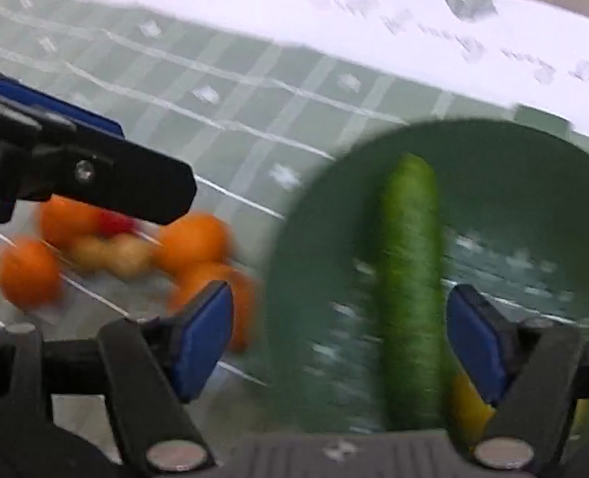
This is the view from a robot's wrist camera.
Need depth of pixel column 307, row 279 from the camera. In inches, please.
around 10.8 inches
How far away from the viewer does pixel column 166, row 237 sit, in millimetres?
around 308 millimetres
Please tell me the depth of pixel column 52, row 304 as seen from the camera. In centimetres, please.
around 32.4 centimetres
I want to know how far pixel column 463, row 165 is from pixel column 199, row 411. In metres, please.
around 0.192 metres
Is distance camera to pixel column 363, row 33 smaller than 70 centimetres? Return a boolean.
true
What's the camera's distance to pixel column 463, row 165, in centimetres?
around 28.3 centimetres
